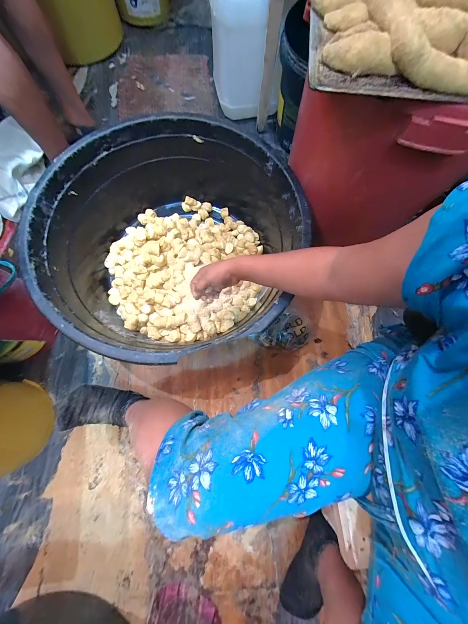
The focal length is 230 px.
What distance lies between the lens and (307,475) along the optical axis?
0.282 meters

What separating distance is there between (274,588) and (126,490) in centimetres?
45.2

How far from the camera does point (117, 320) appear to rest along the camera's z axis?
68.9cm

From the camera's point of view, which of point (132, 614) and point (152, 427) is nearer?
point (152, 427)

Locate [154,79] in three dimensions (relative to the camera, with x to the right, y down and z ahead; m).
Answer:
(-0.375, -1.099, 1.104)

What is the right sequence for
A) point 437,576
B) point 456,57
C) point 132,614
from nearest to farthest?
point 437,576 < point 456,57 < point 132,614

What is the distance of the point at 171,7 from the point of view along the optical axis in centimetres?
117.8

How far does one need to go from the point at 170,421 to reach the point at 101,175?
34.44 inches

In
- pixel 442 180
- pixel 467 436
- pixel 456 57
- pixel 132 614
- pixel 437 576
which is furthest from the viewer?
pixel 132 614

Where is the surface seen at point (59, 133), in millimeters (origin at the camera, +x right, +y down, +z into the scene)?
(-544, -557, 729)

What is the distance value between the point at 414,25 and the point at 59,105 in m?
1.093

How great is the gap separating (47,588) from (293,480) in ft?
2.504

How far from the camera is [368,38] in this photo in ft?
0.939

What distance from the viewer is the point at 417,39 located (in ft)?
0.892

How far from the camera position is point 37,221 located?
57.7 centimetres

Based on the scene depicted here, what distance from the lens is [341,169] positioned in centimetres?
46.5

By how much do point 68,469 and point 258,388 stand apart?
57.9 centimetres

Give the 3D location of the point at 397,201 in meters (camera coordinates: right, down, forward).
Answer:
(0.368, -0.248, 0.525)

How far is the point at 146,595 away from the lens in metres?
0.578

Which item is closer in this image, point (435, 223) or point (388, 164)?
point (435, 223)

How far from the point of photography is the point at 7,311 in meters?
0.568

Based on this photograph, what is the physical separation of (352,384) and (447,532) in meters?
0.157

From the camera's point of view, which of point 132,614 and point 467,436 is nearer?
point 467,436
